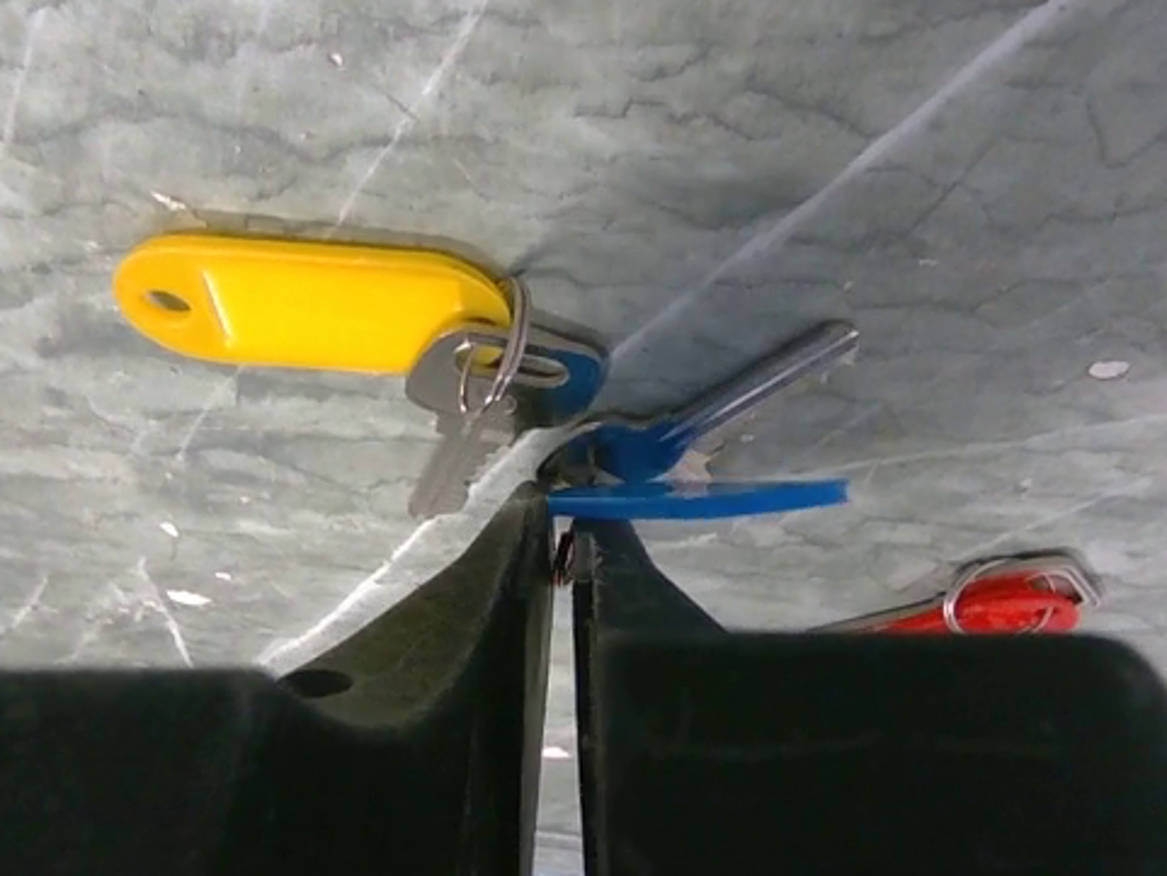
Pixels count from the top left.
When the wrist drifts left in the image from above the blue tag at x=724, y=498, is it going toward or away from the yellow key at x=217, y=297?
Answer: toward
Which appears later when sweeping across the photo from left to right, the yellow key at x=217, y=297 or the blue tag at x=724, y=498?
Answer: the blue tag
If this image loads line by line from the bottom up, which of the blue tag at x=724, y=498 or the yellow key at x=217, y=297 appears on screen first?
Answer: the blue tag
